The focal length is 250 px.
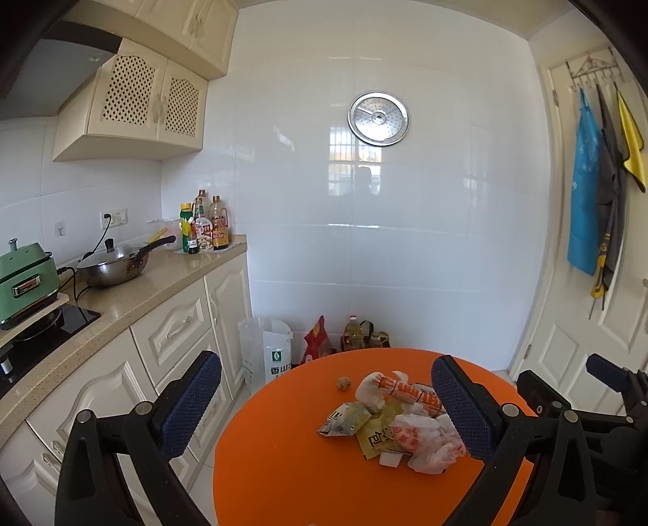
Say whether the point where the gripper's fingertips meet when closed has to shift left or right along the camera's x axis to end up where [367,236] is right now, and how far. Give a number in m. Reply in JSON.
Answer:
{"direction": "right", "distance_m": 0.209}

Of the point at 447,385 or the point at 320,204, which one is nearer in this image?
the point at 447,385

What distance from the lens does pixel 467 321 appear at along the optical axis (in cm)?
118.8

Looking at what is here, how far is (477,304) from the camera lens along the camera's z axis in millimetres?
1141

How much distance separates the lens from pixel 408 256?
1.16 meters

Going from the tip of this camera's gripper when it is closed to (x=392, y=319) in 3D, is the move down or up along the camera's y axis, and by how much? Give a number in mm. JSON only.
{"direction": "down", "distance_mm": 203}

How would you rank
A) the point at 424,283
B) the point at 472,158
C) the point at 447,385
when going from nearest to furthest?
the point at 447,385 < the point at 472,158 < the point at 424,283

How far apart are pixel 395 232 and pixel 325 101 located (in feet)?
2.34

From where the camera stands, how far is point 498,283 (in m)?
1.07

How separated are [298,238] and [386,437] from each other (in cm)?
102.5

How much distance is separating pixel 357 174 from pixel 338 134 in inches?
8.35

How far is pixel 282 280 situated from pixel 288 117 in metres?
0.85

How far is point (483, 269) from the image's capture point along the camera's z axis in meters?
1.07

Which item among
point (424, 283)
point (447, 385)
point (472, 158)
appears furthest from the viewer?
point (424, 283)

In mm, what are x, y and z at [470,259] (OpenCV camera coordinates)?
(717, -76, 1078)

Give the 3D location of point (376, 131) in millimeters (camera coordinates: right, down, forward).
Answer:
(239, -639, 984)

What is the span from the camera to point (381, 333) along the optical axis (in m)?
1.31

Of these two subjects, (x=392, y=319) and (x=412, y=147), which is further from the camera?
(x=392, y=319)

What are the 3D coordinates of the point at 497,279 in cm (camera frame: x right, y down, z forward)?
(89.0, 2.3, 107.0)

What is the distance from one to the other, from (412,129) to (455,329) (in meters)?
1.03

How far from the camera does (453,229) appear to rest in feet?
3.46

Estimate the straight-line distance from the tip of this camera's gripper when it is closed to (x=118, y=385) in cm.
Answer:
72.2

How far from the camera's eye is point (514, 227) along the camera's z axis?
960mm

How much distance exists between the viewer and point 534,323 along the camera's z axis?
1.07 m

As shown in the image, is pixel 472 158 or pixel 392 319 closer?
pixel 472 158

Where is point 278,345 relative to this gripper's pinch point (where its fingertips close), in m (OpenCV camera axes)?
(-0.213, 0.308, 1.056)

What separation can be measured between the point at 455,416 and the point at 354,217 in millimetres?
1128
